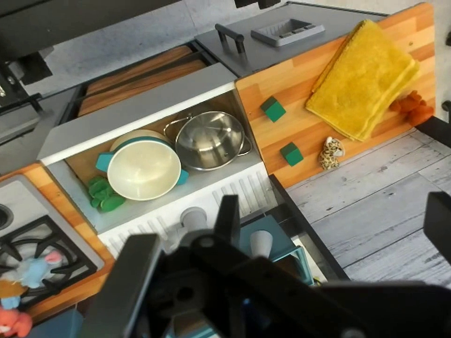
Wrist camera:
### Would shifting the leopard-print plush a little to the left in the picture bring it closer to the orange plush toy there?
no

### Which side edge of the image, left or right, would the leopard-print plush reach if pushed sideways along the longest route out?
left

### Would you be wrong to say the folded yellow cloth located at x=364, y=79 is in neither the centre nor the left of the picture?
no

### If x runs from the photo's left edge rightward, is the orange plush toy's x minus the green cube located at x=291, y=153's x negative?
no

